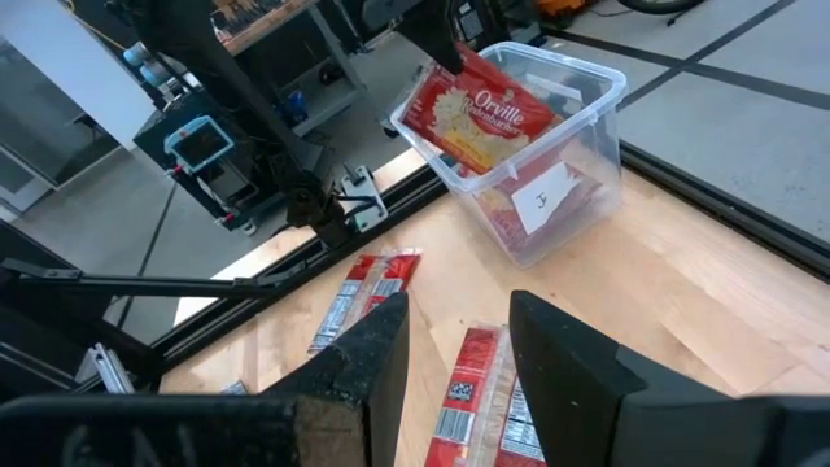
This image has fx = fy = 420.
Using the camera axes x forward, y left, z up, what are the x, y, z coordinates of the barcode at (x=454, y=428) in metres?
[0.366, -0.033, -0.168]
